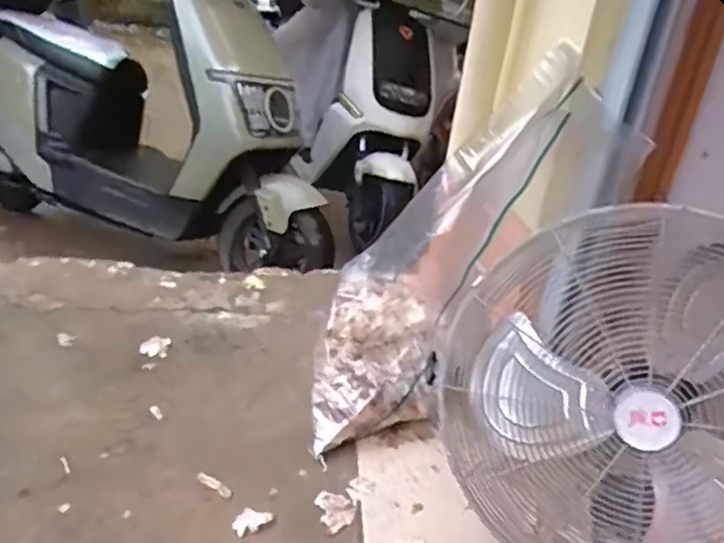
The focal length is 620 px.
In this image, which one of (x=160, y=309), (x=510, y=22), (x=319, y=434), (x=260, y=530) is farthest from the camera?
(x=160, y=309)

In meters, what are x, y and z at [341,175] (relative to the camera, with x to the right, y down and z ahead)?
(-0.077, -0.353, 2.293)

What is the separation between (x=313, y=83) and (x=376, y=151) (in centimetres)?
45.0

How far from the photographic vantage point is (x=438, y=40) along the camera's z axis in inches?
96.10

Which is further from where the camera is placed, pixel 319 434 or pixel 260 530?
pixel 319 434

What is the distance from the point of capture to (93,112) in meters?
2.03

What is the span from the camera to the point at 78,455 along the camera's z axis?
3.388 ft

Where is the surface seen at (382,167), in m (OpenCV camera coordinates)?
(0.076, -0.379, 2.266)

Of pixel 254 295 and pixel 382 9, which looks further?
pixel 382 9

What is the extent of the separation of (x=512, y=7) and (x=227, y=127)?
91.8 cm

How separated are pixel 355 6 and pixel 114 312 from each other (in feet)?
4.96

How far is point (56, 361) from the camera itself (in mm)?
1221

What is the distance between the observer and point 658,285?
826mm

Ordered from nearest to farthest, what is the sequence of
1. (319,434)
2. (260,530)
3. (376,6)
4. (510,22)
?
(260,530) → (319,434) → (510,22) → (376,6)

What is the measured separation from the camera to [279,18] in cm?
226.3

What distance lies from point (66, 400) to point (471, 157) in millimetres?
853

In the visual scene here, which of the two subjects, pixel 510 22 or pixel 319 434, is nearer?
pixel 319 434

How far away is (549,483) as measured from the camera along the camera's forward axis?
3.204 feet

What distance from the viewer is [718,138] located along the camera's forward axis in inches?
59.97

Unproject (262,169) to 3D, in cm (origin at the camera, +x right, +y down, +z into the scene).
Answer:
(-31.1, -31.9, 194.5)

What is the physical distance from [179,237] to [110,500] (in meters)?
1.11

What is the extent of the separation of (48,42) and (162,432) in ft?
4.38

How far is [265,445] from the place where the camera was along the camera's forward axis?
1.08 m
